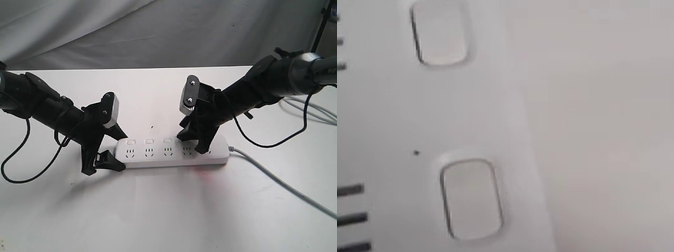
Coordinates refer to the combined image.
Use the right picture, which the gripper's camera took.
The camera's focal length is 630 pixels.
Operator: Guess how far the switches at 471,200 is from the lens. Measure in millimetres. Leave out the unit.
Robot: 135
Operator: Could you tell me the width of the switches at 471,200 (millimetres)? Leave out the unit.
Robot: 12
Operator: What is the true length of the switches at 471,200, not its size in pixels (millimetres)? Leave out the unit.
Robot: 18
